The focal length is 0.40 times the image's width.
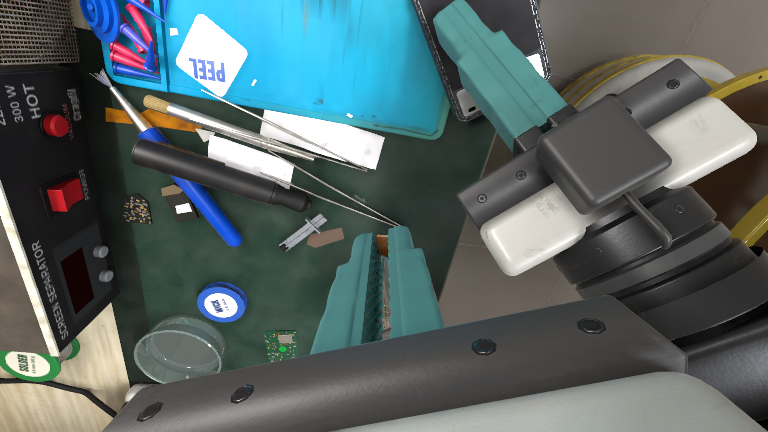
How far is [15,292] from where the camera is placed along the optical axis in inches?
8.48

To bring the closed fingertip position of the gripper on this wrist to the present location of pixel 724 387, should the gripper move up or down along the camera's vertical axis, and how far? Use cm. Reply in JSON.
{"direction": "down", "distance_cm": 4.3}

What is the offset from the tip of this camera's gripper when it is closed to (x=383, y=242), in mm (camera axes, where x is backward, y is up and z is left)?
(4, 4, 1)

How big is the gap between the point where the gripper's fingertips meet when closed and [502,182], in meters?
0.07

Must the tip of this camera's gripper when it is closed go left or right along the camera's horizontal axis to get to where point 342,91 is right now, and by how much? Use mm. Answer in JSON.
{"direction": "left", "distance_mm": 32}

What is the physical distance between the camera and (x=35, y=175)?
0.667 feet

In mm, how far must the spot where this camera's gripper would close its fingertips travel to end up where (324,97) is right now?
129

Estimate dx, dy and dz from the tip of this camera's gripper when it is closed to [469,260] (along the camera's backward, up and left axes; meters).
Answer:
(-1.055, -0.151, -0.325)

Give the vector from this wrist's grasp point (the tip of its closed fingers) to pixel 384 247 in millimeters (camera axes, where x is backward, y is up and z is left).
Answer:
(4, 1, 1)

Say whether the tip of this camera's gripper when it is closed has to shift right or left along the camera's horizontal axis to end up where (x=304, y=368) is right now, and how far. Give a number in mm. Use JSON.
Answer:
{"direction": "left", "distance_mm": 18}

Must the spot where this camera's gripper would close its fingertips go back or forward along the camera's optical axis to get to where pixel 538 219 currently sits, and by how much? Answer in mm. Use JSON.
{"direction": "back", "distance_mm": 38}

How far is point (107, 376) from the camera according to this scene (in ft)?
1.18

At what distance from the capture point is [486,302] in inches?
52.79

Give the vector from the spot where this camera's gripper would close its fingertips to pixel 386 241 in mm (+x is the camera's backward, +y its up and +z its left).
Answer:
(5, 5, 0)

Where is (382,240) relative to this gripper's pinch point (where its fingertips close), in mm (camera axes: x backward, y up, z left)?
(5, 5, 2)

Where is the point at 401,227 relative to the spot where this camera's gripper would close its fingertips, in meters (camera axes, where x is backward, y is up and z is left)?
(0.009, 0.013, -0.009)

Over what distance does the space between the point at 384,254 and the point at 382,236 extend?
0.01m

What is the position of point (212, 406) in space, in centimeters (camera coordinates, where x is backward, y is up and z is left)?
(-6.6, -3.9, 3.5)
